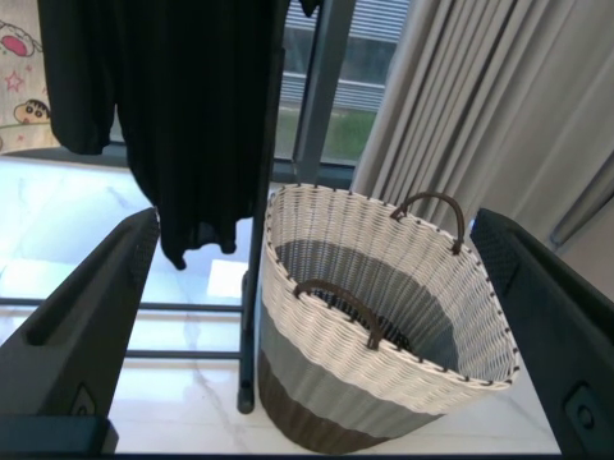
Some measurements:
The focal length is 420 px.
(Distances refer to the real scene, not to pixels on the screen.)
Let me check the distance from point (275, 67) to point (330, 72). About 692 mm.
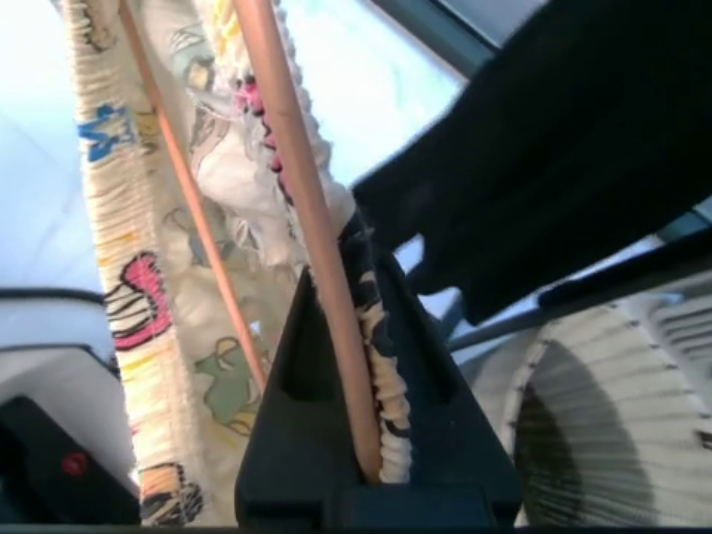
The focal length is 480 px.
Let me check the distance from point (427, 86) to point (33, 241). About 1016 mm.
